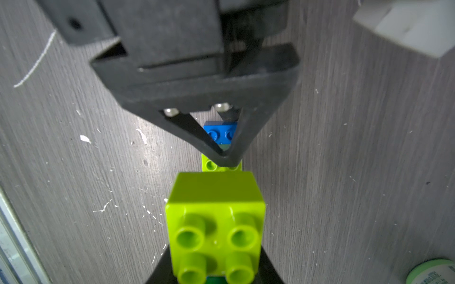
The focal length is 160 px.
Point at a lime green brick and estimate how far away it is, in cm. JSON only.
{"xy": [215, 206], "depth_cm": 5.7}
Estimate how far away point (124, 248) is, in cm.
20.7
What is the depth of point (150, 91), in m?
0.06
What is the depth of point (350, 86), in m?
0.14
